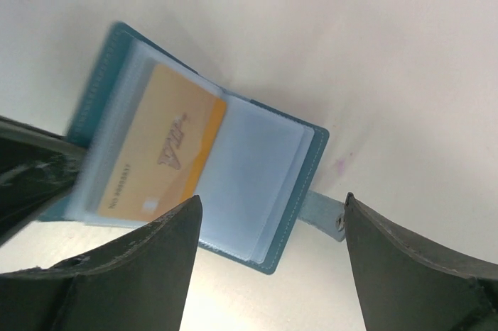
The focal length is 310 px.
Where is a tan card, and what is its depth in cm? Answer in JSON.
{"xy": [169, 141], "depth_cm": 16.9}
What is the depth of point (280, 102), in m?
0.212
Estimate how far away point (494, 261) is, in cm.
25.1
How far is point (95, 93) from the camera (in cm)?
13.9
